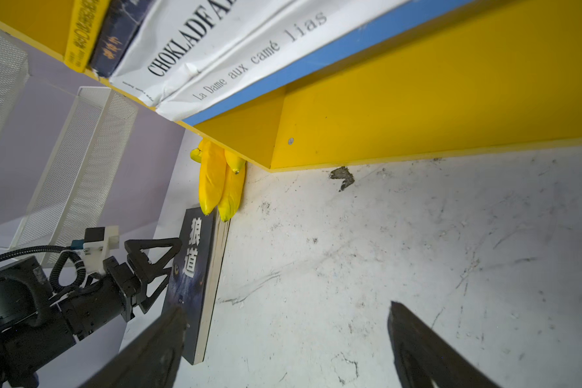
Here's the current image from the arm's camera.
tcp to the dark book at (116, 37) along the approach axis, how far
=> 94mm along the approach axis.
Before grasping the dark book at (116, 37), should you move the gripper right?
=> no
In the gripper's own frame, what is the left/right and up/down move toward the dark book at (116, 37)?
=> Move 102mm to the left and 106mm up.
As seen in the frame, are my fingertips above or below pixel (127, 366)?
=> The fingertips appear above pixel (127, 366) in the frame.
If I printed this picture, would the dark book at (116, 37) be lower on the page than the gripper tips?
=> No.
